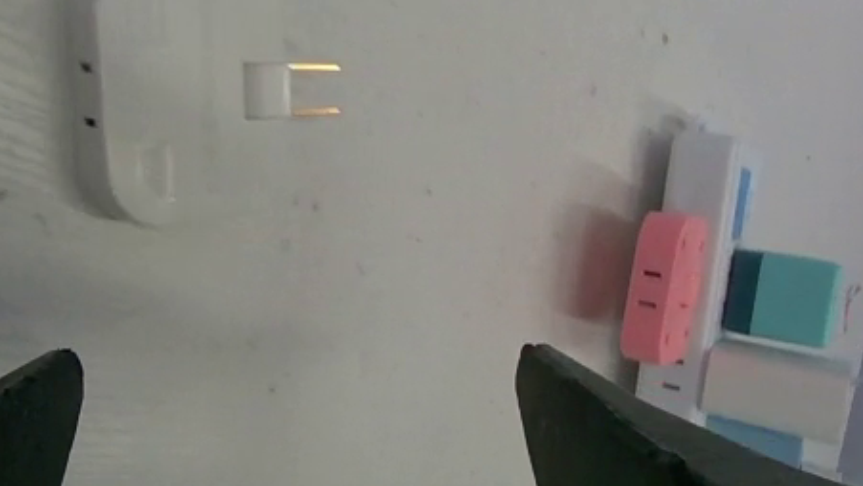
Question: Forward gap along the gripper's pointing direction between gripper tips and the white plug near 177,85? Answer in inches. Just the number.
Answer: 2.6

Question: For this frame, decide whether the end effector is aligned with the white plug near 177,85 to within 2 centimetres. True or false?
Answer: false

